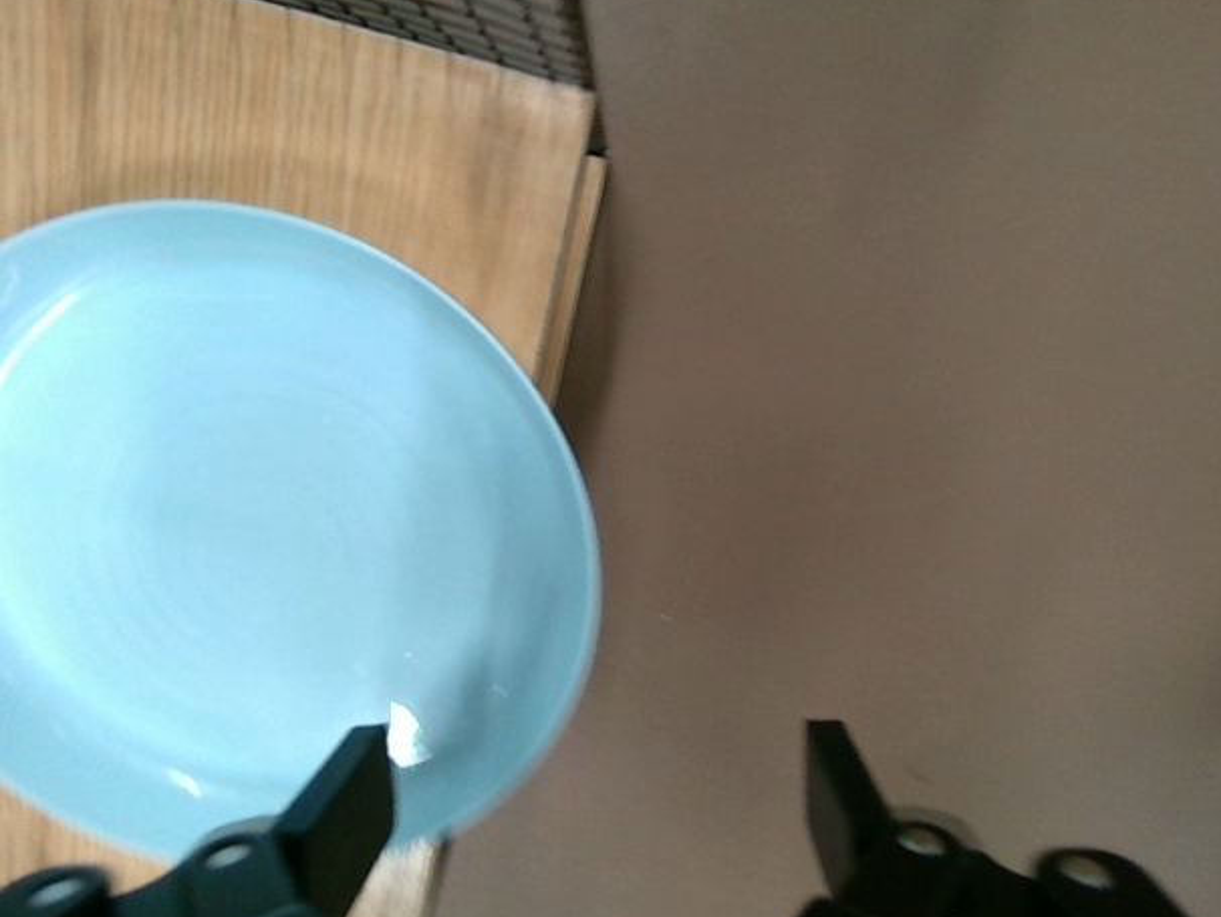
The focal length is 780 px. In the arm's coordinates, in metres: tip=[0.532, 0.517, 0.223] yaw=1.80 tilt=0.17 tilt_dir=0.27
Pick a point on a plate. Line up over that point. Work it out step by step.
Plate: at (242, 518)
Going straight down, the gripper lands at: (619, 449)
Error right in the image: about -0.094 m
Error up in the image: about 0.033 m, after correcting for the viewing angle (in raw pixels, the point is below the landing spot)
Image right, in the arm's axes = (cos(yaw), sin(yaw)) = (cos(1.80), sin(1.80)) = (-0.227, 0.974)
Image up, in the arm's axes = (-sin(yaw), cos(yaw)) = (-0.974, -0.227)
Move = error right * image right + error up * image up = -0.094 * (-0.227, 0.974) + 0.033 * (-0.974, -0.227) = (-0.011, -0.099) m
New position = tip + move = (0.532, 0.517) + (-0.011, -0.099) = (0.521, 0.418) m
Distance to move = sqrt((-0.011)^2 + (-0.099)^2) = 0.100 m
Lined up already (within 0.02 m)? 0.100 >= 0.02, so no
